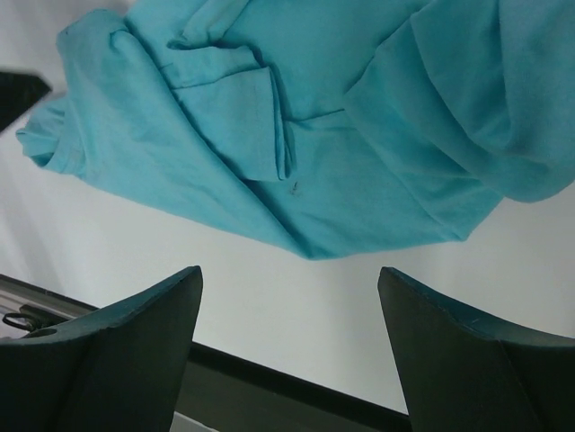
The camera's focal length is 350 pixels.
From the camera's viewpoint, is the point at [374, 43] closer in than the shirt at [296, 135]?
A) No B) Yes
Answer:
B
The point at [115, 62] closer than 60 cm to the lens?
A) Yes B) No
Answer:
A
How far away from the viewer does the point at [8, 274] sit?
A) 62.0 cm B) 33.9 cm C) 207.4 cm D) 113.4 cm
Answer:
A
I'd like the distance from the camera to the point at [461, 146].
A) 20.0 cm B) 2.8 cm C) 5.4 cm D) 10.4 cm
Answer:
A
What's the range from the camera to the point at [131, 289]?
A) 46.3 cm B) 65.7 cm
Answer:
A
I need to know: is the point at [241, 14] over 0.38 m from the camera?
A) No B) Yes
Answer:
A
